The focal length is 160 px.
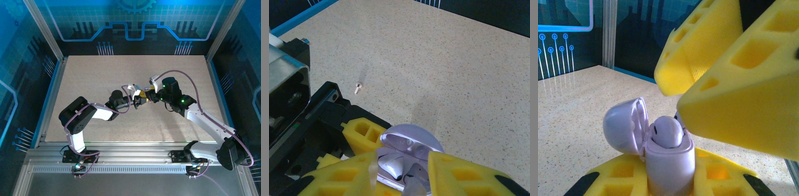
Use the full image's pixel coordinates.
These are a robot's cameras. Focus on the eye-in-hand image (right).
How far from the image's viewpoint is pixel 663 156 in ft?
0.182

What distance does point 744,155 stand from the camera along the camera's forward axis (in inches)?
14.15

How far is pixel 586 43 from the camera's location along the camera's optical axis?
0.601m

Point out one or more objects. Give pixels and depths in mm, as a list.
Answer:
- lavender charging case (671, 163): 55 mm

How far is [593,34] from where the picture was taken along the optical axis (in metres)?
0.620

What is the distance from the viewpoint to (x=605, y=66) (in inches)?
28.32

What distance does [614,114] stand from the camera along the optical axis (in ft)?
0.198

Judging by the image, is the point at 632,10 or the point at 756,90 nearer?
the point at 756,90

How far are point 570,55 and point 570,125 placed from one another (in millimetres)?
330

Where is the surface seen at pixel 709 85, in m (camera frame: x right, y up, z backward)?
(0.013, 0.004, -0.050)

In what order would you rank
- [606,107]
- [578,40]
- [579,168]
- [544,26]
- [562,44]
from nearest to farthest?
[579,168] → [606,107] → [544,26] → [562,44] → [578,40]

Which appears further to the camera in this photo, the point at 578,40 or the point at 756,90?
the point at 578,40

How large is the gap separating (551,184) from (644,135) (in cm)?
24.7

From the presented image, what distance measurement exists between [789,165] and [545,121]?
57.1 centimetres

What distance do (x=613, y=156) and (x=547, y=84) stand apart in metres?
0.347

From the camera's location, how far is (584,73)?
0.587 meters

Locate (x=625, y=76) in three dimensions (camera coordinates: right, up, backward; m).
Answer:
(-0.172, 0.083, -0.636)

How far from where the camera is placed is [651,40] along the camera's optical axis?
63.7 cm
